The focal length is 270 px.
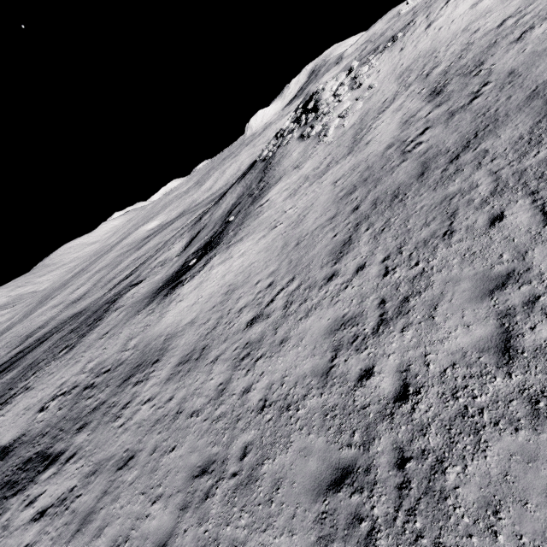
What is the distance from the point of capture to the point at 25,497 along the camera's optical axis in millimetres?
11461

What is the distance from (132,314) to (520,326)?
23.1 metres

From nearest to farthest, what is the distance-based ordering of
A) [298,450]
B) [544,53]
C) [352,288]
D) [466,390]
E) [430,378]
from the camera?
[466,390]
[430,378]
[298,450]
[352,288]
[544,53]

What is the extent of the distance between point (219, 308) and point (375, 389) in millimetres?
9507

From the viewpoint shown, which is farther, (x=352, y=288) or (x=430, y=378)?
(x=352, y=288)

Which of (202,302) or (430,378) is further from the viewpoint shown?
(202,302)

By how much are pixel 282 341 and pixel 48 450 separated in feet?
43.6

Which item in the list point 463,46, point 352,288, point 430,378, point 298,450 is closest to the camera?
point 430,378

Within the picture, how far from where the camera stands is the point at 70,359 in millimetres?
22594

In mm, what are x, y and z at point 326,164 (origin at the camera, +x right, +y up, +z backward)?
(3625, 7514, -18859)

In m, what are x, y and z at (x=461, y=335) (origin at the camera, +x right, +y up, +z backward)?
(4.35, -1.44, -6.34)

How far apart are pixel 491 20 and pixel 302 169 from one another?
1356cm

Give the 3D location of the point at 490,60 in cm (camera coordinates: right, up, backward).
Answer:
(1088, 1071, -1373)

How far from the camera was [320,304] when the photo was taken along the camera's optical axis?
33.0 feet

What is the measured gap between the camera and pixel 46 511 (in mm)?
10117

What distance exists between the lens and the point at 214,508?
6.78 meters

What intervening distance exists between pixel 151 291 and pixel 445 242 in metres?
23.1

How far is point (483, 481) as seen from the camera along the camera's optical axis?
4.50 m

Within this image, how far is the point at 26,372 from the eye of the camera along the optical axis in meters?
30.6

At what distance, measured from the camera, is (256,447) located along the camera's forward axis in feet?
24.2

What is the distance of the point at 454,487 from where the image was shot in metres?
4.64

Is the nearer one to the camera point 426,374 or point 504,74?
point 426,374

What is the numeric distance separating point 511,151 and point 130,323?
75.7 ft
